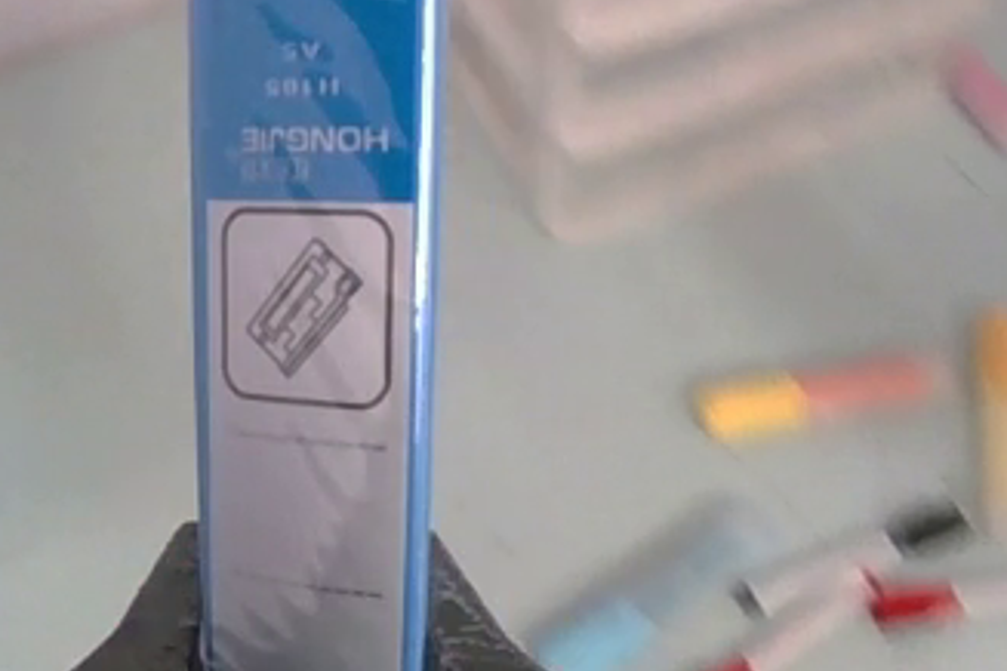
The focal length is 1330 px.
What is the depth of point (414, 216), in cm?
9.1
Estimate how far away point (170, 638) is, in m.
0.105
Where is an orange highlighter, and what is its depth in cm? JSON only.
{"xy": [752, 407], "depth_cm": 59.7}
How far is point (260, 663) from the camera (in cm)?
9.8
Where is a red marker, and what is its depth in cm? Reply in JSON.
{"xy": [909, 607], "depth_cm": 55.3}
